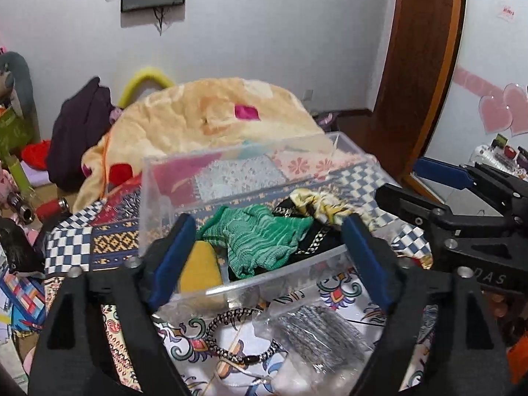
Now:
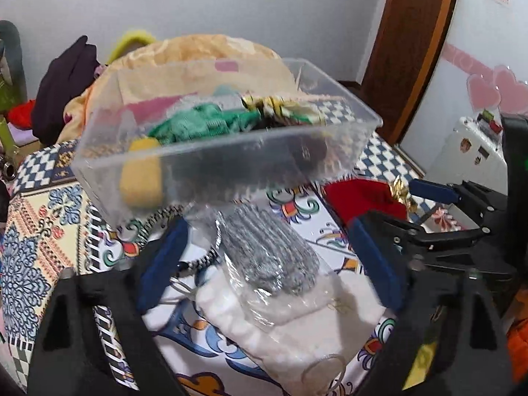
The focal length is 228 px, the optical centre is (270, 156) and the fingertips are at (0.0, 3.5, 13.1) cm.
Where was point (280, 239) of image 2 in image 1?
[338, 334]
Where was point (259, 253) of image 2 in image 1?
[325, 351]
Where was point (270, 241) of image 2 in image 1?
[332, 339]
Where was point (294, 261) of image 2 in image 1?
[349, 349]
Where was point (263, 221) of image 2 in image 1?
[323, 321]
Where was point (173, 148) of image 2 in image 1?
[245, 282]
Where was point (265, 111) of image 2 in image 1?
[317, 217]
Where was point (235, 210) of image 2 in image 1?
[299, 315]
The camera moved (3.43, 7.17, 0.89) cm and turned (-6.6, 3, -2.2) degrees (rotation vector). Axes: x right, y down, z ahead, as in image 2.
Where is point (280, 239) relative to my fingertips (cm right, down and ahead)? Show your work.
In image 1: (338, 334)
Lens distortion: too large to triangulate
Depth by eye ≈ 13.9 cm
Right of the camera ≈ 0.7 cm
Down from the camera ≈ 5.3 cm
From the fingertips = (right, down, depth) − fingertips = (0.7, 5.3, 13.9) − (0.0, 3.5, 13.1) = (0.7, 1.8, 0.8) cm
Between the fingers? no
